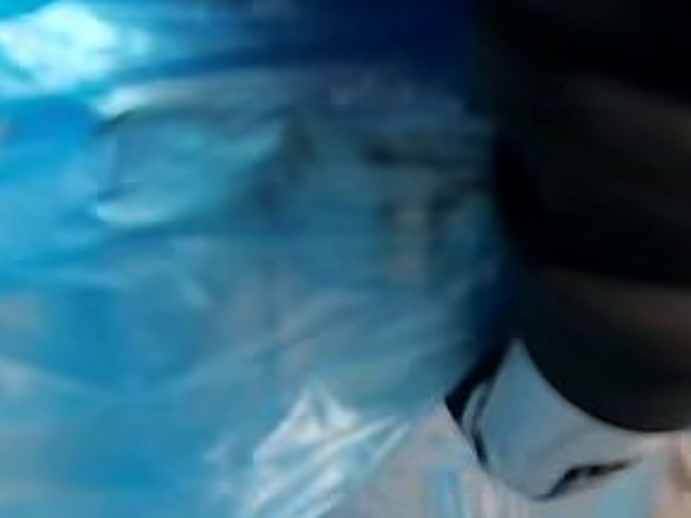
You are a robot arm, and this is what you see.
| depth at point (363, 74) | 0.087 meters. |
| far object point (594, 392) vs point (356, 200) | Point (356, 200). |
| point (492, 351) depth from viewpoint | 0.095 meters. |
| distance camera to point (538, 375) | 0.072 meters. |
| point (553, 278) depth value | 0.061 meters. |
